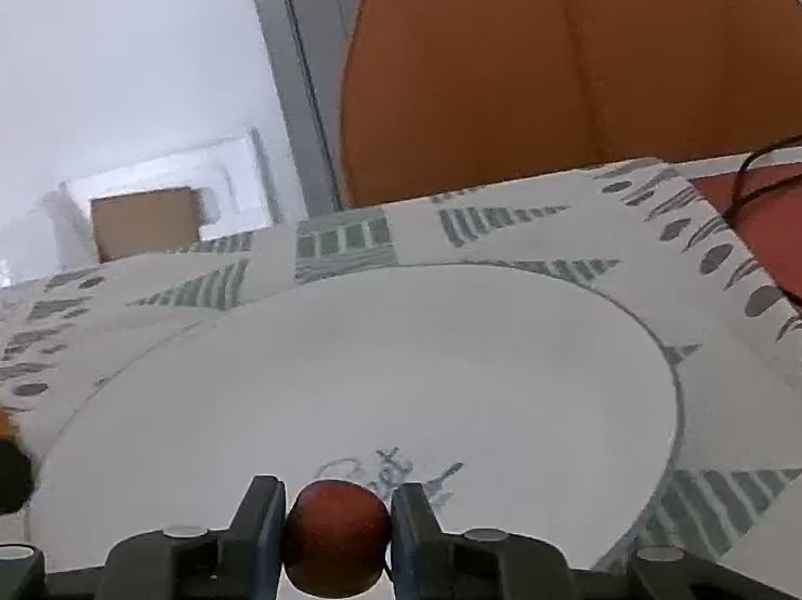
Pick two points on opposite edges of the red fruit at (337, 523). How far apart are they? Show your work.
Physical span: about 1.8 cm
Endpoints: (327, 599), (344, 481)
Apparent span = sqrt((344 - 327)^2 + (599 - 481)^2) = 119 px
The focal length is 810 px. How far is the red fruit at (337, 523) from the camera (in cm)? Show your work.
Depth = focal length * physical span / apparent span = 810 * 1.8 / 119 = 12.3 cm
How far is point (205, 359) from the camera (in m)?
0.31
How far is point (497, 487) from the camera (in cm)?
23.7
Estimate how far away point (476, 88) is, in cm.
58.3
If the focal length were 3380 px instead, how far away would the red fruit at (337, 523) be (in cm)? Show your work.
Depth = focal length * physical span / apparent span = 3380 * 1.8 / 119 = 51.1 cm
